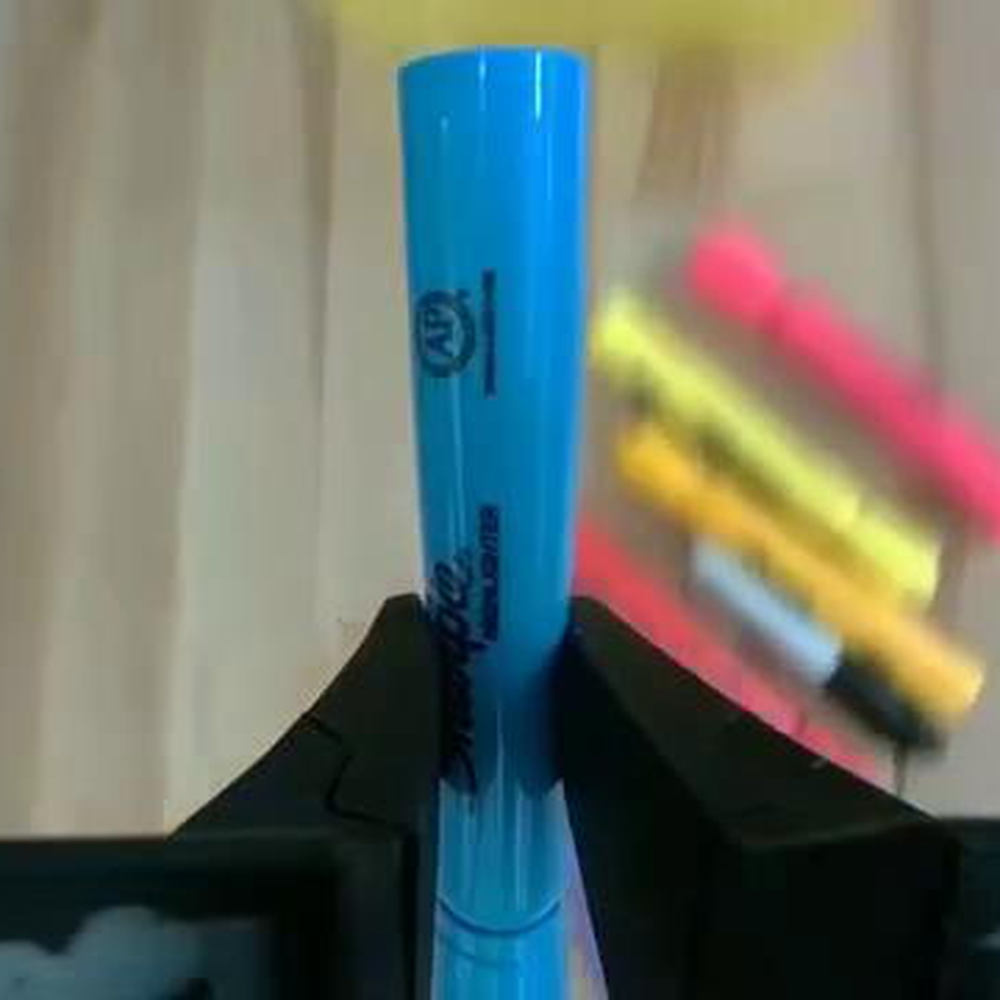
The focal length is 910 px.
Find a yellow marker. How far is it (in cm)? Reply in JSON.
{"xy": [934, 670], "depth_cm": 24.6}
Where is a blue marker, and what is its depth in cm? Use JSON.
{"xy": [495, 112], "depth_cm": 8.0}
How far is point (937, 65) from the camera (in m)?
0.276
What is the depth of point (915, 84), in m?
0.277
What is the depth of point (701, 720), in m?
0.074
